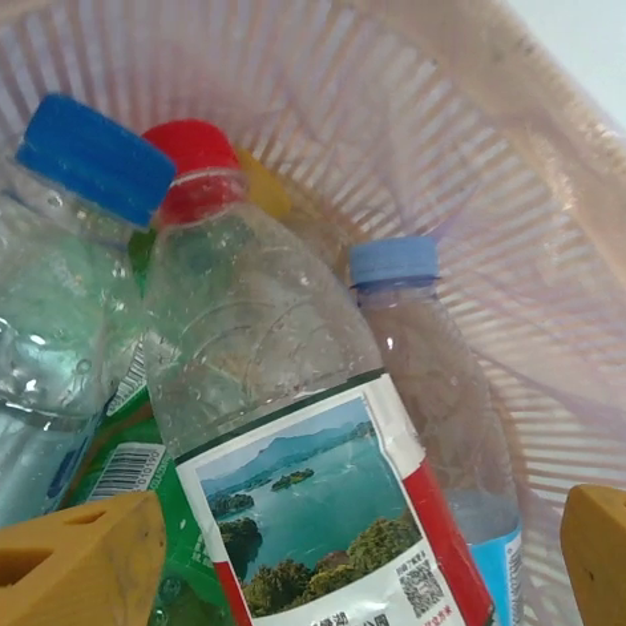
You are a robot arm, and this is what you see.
Which lateral direction should the bin located at [424, 116] be displaced in so that it is horizontally centred in the frame, the camera remaining stationary?
Answer:
Left.
If the robot picked up the blue cap located at [400, 258] and carried it over to the bin located at [424, 116], would it move up or down in the image?
Answer:
Up.
Looking at this image, would you say the gripper sits to the right of the blue cap located at [400, 258]?
Answer:
No.
